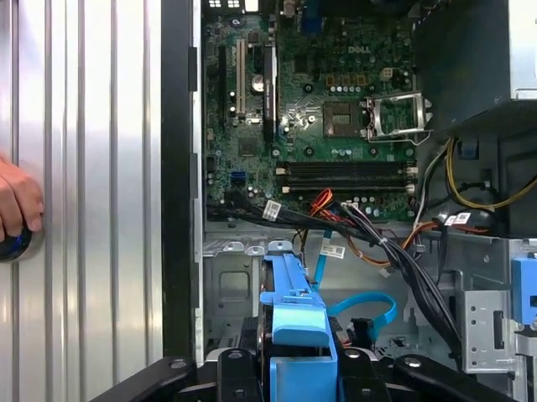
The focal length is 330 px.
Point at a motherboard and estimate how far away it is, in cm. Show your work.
Pixel: (289, 83)
Edge pixels: (308, 25), (311, 200)
Span in the image = sqrt((311 - 308)**2 + (200 - 25)**2) = 175 px
Actual span ~ 20.7 cm
Depth = focal length * actual span / span in the image = 330 * 20.7 / 175 = 39.0 cm
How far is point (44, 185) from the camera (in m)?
0.399
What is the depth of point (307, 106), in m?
0.390
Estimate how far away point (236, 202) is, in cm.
34.2
